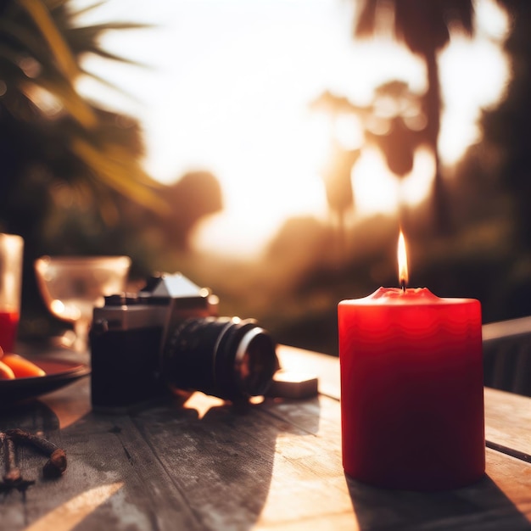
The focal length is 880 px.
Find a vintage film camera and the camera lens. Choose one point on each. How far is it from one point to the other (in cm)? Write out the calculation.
Vintage film camera: pixel (175, 346), depth ~ 63.8 cm
Camera lens: pixel (220, 357), depth ~ 60.3 cm
Gap across the image ~ 3.5 cm
Depth gap = 63.8 - 60.3 = 3.5 cm
Distance = sqrt(gap across the image**2 + depth gap**2) = sqrt(3.5**2 + 3.5**2) = 4.9 cm
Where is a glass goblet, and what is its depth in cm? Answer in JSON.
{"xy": [80, 287], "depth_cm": 88.7}
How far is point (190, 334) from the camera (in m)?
0.636
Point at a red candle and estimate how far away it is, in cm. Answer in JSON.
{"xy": [412, 388], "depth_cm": 45.0}
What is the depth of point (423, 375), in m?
0.450
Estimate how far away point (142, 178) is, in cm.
131.3
